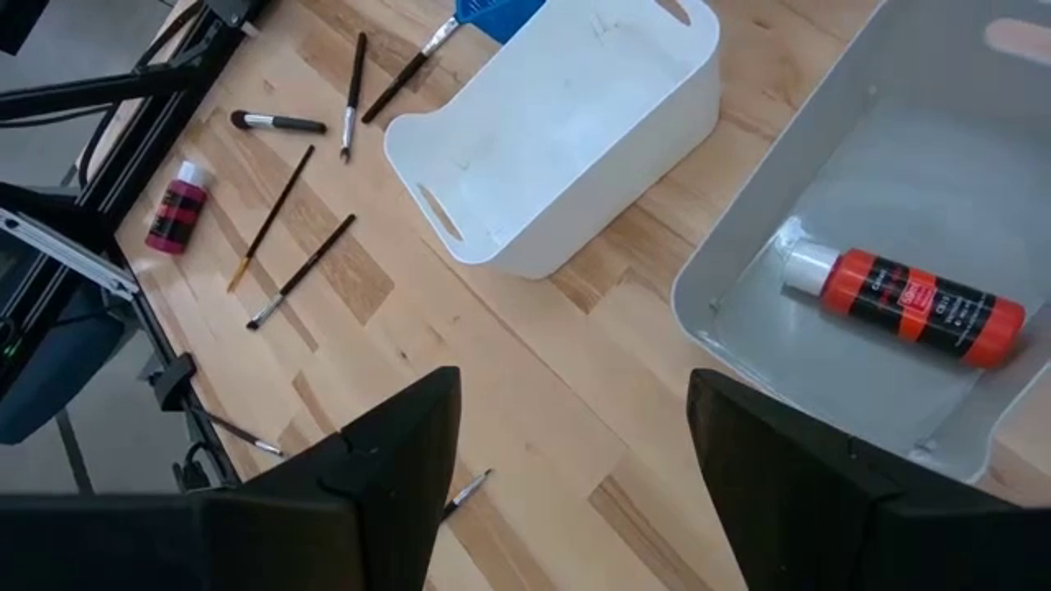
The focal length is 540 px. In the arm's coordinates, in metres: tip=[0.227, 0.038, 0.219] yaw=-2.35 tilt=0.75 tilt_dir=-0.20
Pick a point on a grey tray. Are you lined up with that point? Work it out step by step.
Grey tray: pixel (854, 196)
Going straight down, the gripper lands at: (726, 419)
Error right in the image ≈ 0.081 m
Error up in the image ≈ 0.124 m
Image right, in the arm's axes = (cos(yaw), sin(yaw)) = (cos(-2.35), sin(-2.35)) = (-0.703, -0.711)
Image up, in the arm's axes = (-sin(yaw), cos(yaw)) = (0.711, -0.703)
Move = error right × image right + error up × image up = 0.081 × (-0.703, -0.711) + 0.124 × (0.711, -0.703) = (0.031, -0.145) m
Target = tip + move = (0.227, 0.038) + (0.031, -0.145) = (0.258, -0.107) m
Distance to move = √(0.031² + (-0.145)²) = 0.148 m
Lined up (within 0.02 m)? 0.148 ≥ 0.02, so no
